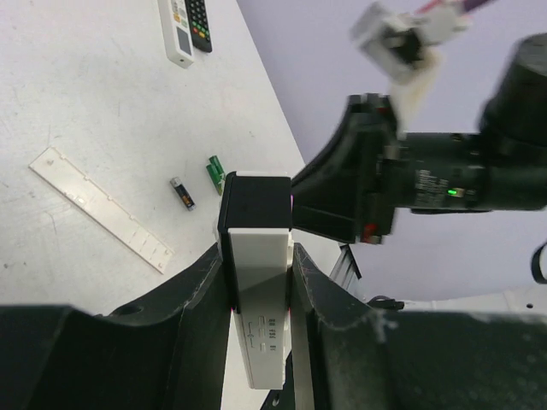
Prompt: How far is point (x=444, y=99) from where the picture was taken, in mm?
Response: Roughly 639 mm

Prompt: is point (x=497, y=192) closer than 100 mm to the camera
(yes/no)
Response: No

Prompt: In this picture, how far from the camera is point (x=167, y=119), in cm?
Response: Roughly 41.2 cm

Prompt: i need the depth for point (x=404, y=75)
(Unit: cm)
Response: Roughly 19.5 cm

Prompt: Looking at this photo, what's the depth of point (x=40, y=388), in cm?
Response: Roughly 3.2 cm

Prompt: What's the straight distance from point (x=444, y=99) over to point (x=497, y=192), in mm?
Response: Roughly 498 mm

